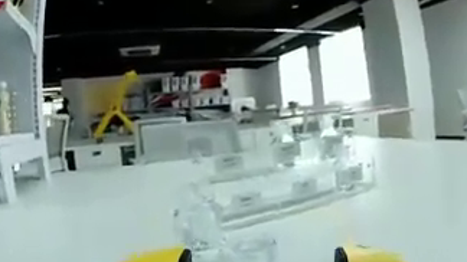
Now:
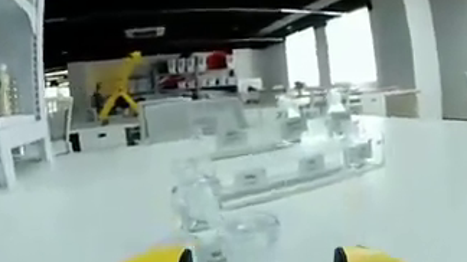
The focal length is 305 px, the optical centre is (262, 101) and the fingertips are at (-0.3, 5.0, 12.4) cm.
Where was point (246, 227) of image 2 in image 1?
[248, 247]
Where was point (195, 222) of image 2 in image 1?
[198, 243]
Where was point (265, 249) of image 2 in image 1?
out of view
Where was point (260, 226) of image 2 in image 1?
[260, 246]
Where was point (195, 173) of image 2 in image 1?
[196, 197]
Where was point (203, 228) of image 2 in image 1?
[206, 248]
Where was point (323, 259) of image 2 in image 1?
out of view
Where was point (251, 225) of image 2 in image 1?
[252, 245]
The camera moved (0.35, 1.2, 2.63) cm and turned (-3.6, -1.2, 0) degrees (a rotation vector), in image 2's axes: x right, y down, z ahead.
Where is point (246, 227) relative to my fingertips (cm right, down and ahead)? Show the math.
In image 1: (248, 247)
Lens distortion: too large to triangulate
Depth by eye ≈ 16.1 cm
Right of the camera ≈ -0.9 cm
Down from the camera ≈ 7.1 cm
Offset = (right, down, depth) - fingertips = (-0.9, 7.1, 16.1) - (-0.3, 5.0, 12.4) = (-0.6, 2.1, 3.7) cm
Would the fingertips close on that exact spot? no
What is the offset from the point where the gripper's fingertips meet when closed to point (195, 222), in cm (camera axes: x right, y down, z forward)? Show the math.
In image 1: (198, 243)
Lens distortion: too large to triangulate
Depth by eye ≈ 25.3 cm
Right of the camera ≈ -6.0 cm
Down from the camera ≈ 10.8 cm
Offset = (right, down, depth) - fingertips = (-6.0, 10.8, 25.3) - (-0.3, 5.0, 12.4) = (-5.7, 5.8, 12.9) cm
Would the fingertips close on that exact spot? no
